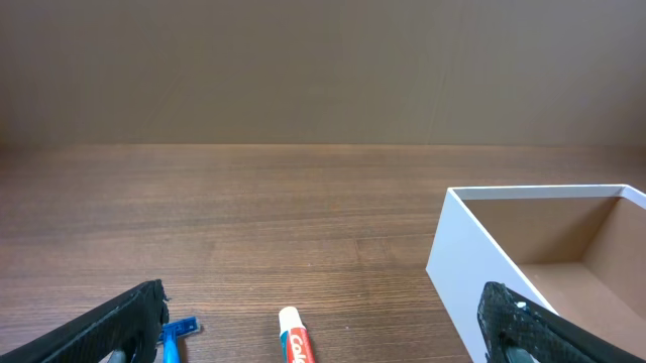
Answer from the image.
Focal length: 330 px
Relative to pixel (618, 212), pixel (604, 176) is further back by 9.2 inches.
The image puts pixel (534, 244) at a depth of 13.6 inches.
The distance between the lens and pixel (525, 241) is 13.4 inches.
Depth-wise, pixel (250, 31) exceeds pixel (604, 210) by 7.2 inches.
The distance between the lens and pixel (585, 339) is 2.4 inches.
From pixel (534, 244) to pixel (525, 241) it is 0.5 inches.
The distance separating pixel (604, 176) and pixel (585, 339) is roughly 25.7 inches.
